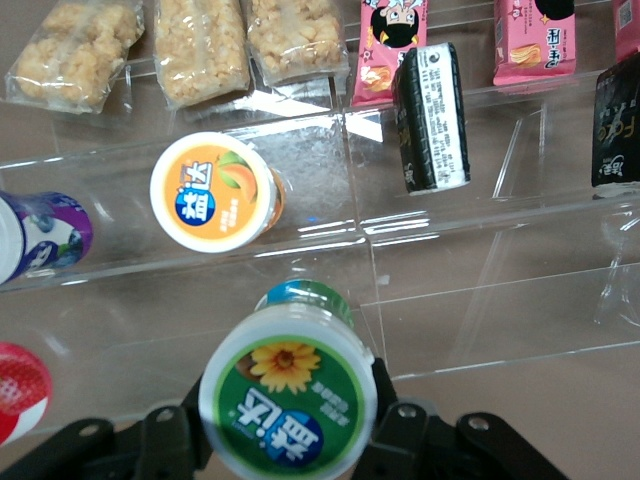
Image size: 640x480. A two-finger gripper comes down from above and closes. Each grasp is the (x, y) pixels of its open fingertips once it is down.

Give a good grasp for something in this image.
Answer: [[367, 139], [481, 119]]

